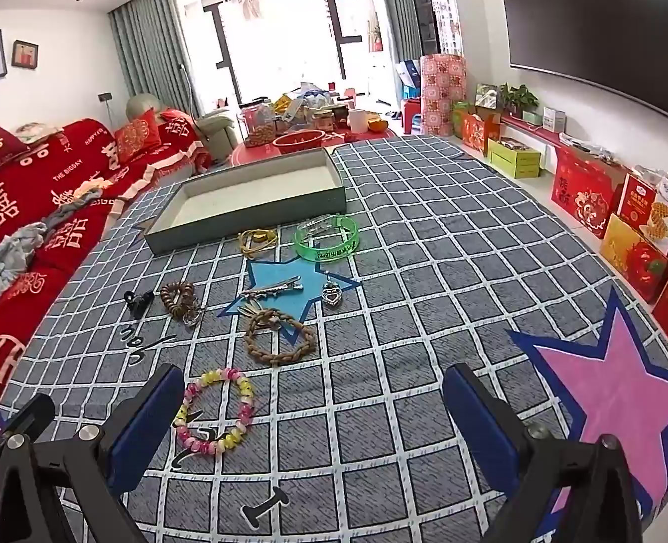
Estimate the camera's range to pixel (x=231, y=321). A rough figure will do. Write numbers in words.

twenty-seven centimetres

Given pixel (x=63, y=307) and pixel (x=451, y=36), return the one closer to the camera.

pixel (x=63, y=307)

How far into the scene is pixel (x=551, y=150), counting from the camera? A rough figure will do. Write numbers in words.

one hundred forty-eight centimetres

